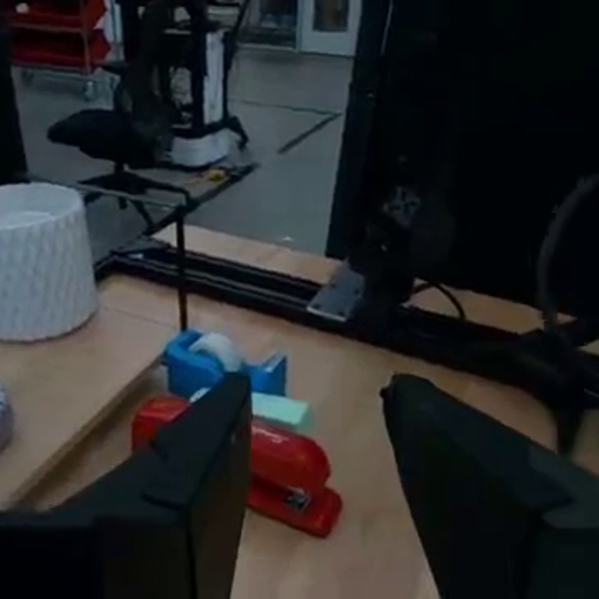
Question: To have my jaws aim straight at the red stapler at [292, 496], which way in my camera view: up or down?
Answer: down

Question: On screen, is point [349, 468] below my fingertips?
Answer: yes

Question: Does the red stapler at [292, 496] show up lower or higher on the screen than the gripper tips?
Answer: lower

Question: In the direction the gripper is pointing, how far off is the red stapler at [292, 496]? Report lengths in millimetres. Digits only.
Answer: 238

